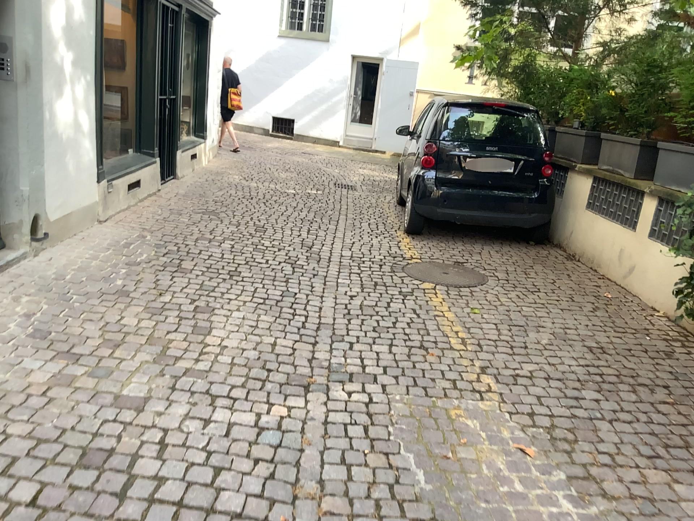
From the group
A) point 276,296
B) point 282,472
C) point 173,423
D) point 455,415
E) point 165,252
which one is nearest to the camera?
point 282,472

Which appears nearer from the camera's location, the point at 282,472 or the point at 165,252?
the point at 282,472

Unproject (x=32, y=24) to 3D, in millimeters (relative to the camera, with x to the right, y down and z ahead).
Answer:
(-1989, -1520, 3711)

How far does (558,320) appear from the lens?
13.5 ft

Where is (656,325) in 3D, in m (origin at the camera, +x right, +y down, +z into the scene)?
(2.28, 0.47, 4.18)

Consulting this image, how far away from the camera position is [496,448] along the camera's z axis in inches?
98.0

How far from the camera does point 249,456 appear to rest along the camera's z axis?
89.4 inches

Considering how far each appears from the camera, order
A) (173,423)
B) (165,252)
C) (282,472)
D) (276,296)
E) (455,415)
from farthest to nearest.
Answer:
(165,252), (276,296), (455,415), (173,423), (282,472)

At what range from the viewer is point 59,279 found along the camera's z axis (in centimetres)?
376

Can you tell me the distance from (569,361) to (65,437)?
107 inches

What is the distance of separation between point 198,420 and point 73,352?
86 centimetres

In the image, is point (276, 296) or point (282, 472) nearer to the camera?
point (282, 472)

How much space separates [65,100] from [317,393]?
3089 mm

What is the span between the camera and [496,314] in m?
4.12

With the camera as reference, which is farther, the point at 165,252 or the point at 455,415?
the point at 165,252

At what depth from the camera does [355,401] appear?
9.10ft

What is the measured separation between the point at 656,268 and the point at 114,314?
4.12 m

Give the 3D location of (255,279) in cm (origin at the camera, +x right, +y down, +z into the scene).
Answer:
(-65, 14, 434)

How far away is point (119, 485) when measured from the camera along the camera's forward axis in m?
1.99

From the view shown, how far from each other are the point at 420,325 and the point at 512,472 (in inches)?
60.9

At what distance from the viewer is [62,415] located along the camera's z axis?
2336mm

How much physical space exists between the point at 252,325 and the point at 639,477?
216cm

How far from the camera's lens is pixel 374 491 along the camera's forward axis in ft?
7.05
